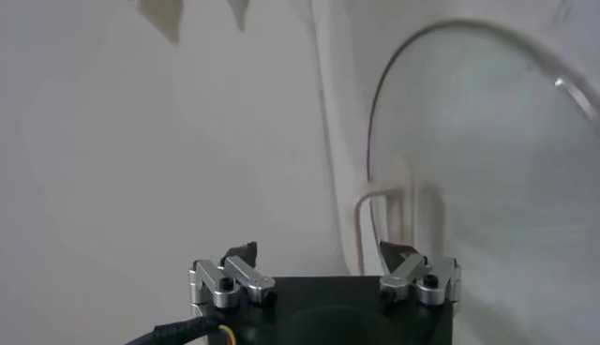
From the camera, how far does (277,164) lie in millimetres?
600

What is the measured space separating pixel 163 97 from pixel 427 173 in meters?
0.492

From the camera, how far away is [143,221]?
582mm

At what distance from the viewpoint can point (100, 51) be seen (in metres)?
0.536

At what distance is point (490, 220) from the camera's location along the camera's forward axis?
0.615ft

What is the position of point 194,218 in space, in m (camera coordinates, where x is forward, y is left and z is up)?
(0.593, 0.209, -0.084)

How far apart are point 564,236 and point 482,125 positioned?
7.2cm

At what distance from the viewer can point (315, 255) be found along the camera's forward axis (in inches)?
24.84

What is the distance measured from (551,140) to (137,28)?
61.9 cm

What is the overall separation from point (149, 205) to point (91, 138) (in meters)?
0.158

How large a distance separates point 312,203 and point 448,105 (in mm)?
428

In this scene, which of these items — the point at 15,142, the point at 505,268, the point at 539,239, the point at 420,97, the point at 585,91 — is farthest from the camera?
the point at 15,142

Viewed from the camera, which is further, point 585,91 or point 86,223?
point 86,223

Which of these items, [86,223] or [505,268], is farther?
[86,223]

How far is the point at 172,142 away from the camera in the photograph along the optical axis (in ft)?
1.873

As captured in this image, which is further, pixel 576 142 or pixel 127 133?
pixel 127 133

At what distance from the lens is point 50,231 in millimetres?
565

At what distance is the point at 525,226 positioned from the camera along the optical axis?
0.533 feet

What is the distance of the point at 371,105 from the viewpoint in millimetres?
345

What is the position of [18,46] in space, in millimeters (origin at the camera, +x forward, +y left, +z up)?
(520, 484, 219)

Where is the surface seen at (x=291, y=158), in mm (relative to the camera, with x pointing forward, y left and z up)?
(602, 23, 32)

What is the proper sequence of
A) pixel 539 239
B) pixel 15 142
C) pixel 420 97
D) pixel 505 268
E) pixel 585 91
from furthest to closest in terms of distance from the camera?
pixel 15 142 → pixel 420 97 → pixel 505 268 → pixel 539 239 → pixel 585 91

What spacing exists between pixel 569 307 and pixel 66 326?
772mm
